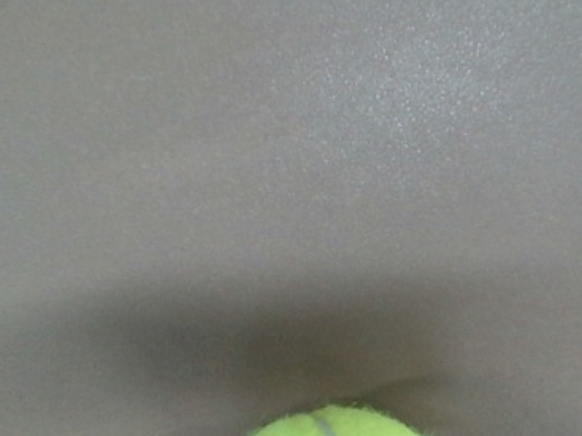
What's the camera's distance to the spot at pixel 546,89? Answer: ~15.1 centimeters
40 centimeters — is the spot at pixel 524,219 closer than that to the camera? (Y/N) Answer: Y
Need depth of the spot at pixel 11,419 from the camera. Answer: ~17.0 centimeters
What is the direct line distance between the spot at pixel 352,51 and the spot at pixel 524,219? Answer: ~6.1 centimeters
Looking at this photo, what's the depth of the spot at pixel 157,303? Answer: ~16.4 centimeters
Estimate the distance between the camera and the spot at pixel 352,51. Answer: ~15.6 centimeters
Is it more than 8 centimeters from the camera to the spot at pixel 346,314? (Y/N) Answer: Y
